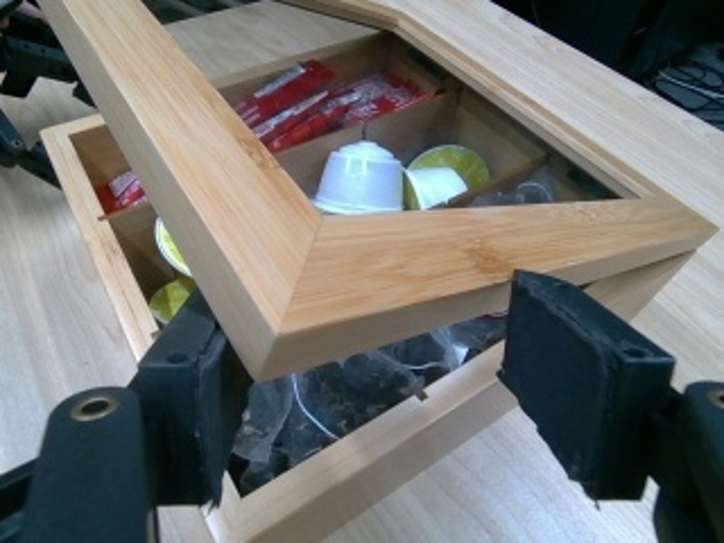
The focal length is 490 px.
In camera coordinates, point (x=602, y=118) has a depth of 41.5 centimeters.
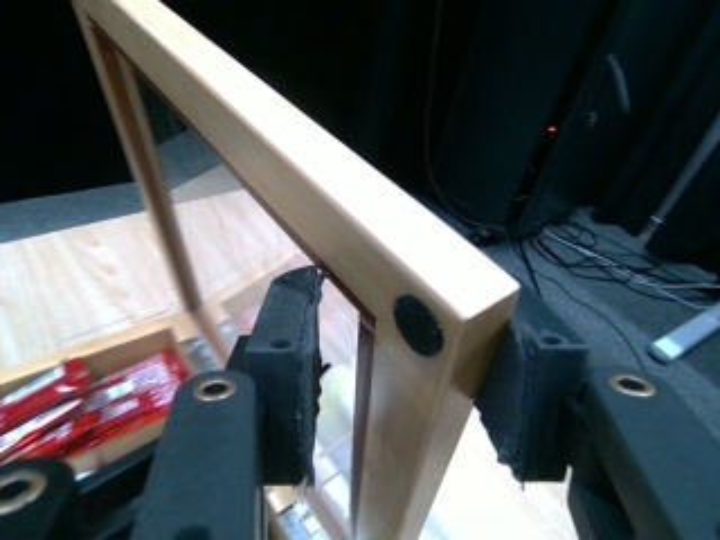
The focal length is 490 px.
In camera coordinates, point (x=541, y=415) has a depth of 7.3 centimeters.
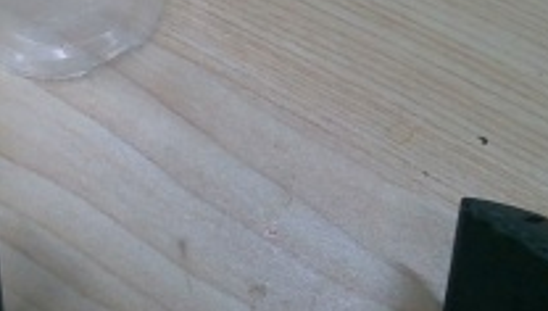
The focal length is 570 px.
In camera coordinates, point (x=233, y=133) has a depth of 12.2 centimeters.
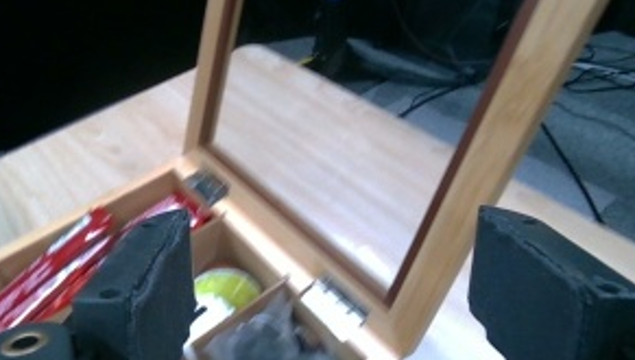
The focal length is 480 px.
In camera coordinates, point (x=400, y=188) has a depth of 25.8 centimeters.
